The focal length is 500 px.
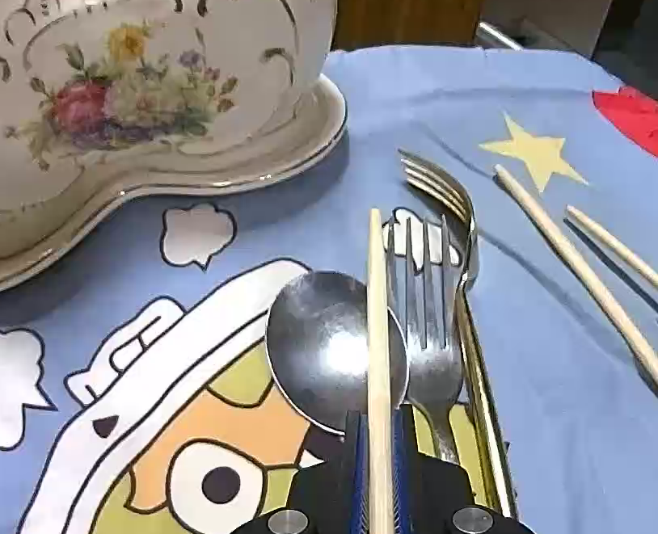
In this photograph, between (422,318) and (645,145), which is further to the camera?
(645,145)

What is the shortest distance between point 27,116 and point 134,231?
70 millimetres

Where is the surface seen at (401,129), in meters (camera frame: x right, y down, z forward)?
(0.032, -0.062, 0.218)

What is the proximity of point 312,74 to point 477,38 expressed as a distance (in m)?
0.535

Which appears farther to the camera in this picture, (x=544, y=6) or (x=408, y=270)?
(x=544, y=6)

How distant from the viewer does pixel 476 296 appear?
0.167 metres

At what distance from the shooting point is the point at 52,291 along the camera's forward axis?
161 millimetres

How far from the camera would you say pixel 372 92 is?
23.7cm

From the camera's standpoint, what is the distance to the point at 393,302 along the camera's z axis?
163 millimetres

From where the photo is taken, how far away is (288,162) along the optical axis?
0.174m

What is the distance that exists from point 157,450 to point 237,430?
24 millimetres

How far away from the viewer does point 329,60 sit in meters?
0.258

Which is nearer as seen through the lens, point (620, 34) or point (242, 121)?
point (242, 121)

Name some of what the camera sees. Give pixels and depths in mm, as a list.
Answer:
- silver spoon (329, 355): 141 mm
- cream floral ceramic holder (83, 52): 115 mm
- silver fork (427, 320): 160 mm
- gold fork (447, 191): 185 mm
- wooden chopstick (379, 296): 146 mm

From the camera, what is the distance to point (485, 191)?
0.655 feet

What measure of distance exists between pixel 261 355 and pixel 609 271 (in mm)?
137

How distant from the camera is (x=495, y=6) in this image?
59.0cm

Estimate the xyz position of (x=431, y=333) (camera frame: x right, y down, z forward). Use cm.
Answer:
(3.3, 2.1, 15.7)
